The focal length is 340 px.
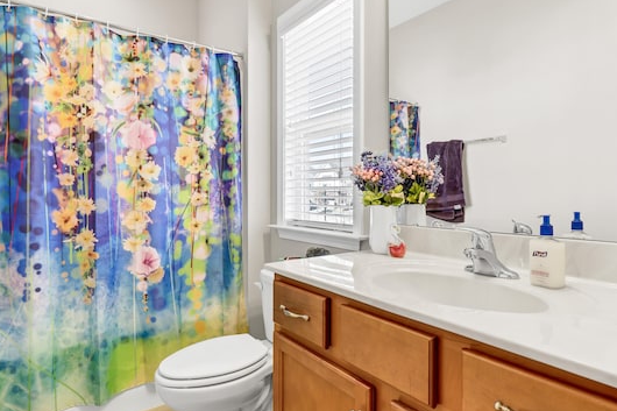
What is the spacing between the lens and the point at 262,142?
211 cm

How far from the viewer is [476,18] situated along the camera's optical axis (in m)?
1.17

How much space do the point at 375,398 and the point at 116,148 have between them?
163cm

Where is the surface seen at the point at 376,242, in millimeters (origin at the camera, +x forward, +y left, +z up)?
(1335, -263, -144)

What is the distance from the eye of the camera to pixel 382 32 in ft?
4.76

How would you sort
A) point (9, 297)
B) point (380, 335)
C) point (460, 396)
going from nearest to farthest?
point (460, 396)
point (380, 335)
point (9, 297)

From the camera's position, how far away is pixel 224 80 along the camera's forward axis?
2.02 metres

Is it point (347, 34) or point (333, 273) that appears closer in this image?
point (333, 273)

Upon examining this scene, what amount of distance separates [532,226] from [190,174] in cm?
161

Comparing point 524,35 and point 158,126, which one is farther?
point 158,126

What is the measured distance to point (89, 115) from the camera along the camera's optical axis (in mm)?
1659

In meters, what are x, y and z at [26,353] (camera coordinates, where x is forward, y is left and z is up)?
(1.55, 1.27, -0.66)

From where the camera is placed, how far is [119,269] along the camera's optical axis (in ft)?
5.73

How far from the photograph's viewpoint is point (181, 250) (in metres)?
1.90

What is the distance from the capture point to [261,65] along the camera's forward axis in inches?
81.9

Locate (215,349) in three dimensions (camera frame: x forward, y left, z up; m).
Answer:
(1.52, 0.41, -0.63)

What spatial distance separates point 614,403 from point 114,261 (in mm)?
1880

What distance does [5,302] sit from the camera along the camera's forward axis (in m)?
1.52

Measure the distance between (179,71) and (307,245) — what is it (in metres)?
1.18

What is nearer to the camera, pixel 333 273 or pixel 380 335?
pixel 380 335

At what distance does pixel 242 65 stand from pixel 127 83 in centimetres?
66

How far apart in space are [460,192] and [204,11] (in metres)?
2.45

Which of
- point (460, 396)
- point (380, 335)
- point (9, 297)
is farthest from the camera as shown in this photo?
point (9, 297)
